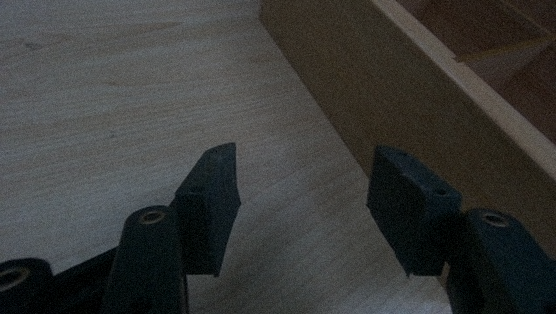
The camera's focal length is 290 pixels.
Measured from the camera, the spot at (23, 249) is 116 mm away.
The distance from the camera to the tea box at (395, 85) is 126 mm.
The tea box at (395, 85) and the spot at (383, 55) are 15 mm apart.
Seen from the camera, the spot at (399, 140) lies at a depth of 133 mm.
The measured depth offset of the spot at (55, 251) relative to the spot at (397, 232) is 33 mm.
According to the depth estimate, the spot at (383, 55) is 127 mm from the camera.
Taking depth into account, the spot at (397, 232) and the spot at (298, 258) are 59 mm apart.
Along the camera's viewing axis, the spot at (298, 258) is 131 mm out.
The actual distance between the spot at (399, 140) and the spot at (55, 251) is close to 157 mm.
